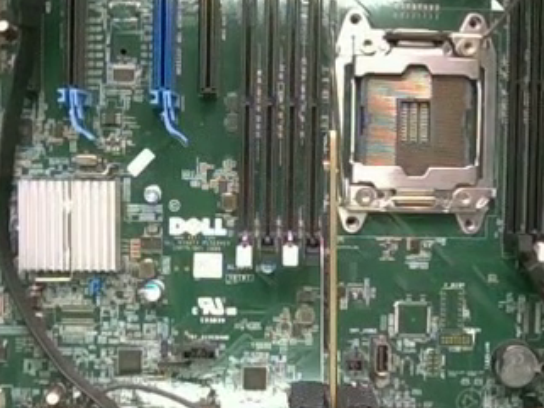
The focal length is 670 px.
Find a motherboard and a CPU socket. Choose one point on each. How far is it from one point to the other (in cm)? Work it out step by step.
Motherboard: at (305, 115), depth ≈ 31.0 cm
CPU socket: at (416, 90), depth ≈ 31.2 cm
Offset across the image ≈ 5.3 cm
Depth offset = 31.2 − 31.0 = 0.2 cm
Total distance = √(offset across the image² + depth offset²) = √(5.3² + 0.2²) = 5.3 cm
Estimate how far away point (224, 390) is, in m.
0.315
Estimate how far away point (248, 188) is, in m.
0.311
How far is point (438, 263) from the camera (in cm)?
31.7
